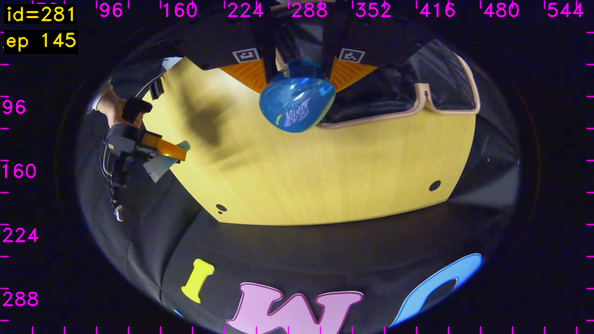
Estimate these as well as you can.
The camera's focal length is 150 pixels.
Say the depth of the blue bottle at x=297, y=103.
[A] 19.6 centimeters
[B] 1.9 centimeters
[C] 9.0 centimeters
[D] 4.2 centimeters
C
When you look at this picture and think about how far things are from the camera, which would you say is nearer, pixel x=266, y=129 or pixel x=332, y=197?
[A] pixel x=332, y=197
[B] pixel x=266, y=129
B
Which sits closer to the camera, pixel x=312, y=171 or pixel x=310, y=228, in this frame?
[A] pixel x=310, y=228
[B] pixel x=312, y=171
B
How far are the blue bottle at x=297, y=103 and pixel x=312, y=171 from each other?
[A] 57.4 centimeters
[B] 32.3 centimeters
B
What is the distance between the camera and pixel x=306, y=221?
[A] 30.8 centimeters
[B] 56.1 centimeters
B
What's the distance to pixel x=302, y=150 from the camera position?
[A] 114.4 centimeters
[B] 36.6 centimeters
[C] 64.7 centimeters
B
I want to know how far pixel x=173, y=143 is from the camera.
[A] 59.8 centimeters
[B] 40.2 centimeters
B
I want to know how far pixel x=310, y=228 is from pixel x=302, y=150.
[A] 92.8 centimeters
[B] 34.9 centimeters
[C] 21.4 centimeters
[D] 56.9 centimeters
B
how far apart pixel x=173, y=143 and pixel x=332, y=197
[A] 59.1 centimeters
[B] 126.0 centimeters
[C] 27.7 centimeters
A
